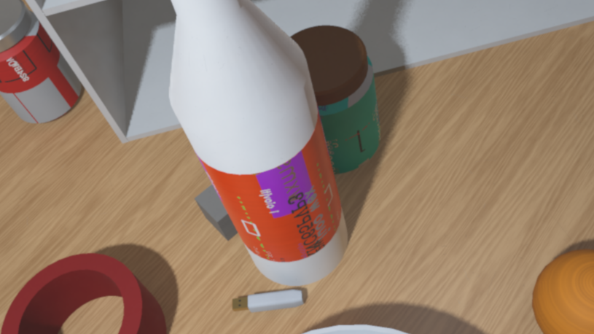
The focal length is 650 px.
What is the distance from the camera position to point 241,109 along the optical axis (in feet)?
1.038

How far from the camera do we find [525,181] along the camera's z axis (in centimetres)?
48.9

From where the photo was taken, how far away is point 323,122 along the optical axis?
0.462 meters

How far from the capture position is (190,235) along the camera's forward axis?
1.693ft

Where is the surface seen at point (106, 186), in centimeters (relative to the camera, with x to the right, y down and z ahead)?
(-16.5, 1.7, 55.9)

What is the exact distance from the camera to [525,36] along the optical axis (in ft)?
1.858

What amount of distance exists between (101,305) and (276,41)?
0.281 meters

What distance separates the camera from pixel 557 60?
0.548 metres

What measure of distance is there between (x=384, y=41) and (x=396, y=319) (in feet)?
0.852

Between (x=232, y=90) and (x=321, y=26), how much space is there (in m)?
0.185

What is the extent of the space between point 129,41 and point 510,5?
1.206ft

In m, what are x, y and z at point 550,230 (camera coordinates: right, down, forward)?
(0.181, 0.045, 0.464)

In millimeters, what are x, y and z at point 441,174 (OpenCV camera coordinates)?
(113, 6, 506)

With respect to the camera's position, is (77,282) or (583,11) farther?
(583,11)

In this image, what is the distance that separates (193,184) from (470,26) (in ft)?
0.925

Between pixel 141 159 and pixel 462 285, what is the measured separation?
0.961ft

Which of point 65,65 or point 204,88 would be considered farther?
point 65,65

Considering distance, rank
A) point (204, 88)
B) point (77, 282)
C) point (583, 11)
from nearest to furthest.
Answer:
1. point (204, 88)
2. point (77, 282)
3. point (583, 11)

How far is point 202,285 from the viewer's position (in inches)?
19.25

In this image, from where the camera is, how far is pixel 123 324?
0.429 metres

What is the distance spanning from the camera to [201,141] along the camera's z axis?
33.9 centimetres

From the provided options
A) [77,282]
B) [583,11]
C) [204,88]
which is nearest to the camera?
[204,88]
